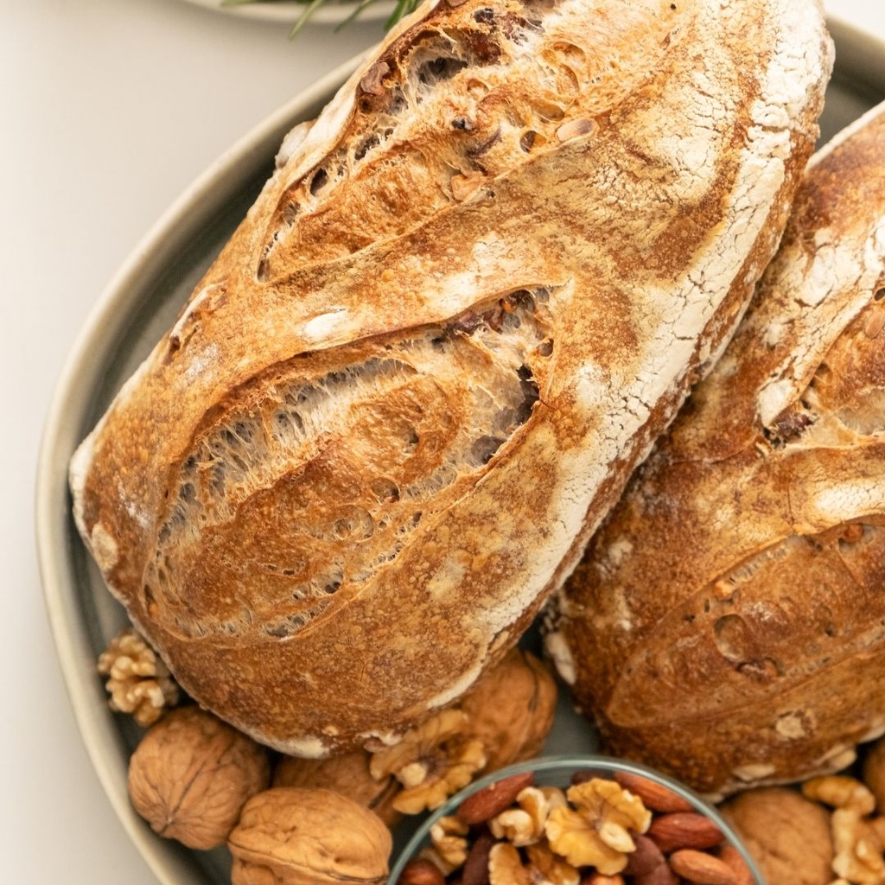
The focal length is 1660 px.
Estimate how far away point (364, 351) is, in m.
0.40
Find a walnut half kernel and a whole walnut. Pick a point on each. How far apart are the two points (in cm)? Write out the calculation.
Walnut half kernel: at (136, 678), depth ≈ 45.6 cm
Whole walnut: at (194, 777), depth ≈ 44.1 cm
Offset across the image ≈ 3.0 cm
Depth offset = 45.6 - 44.1 = 1.5 cm
Distance = √(offset across the image² + depth offset²) = √(3.0² + 1.5²) = 3.4 cm
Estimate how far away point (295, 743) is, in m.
0.44
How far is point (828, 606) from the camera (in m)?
0.43
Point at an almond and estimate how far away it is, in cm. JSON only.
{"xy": [684, 831], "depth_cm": 43.5}
